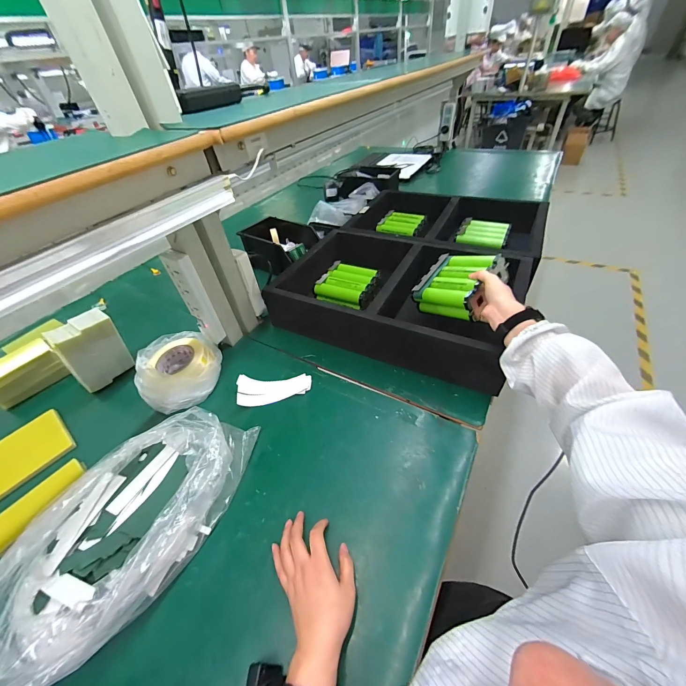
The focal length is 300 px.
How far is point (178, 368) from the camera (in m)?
0.638
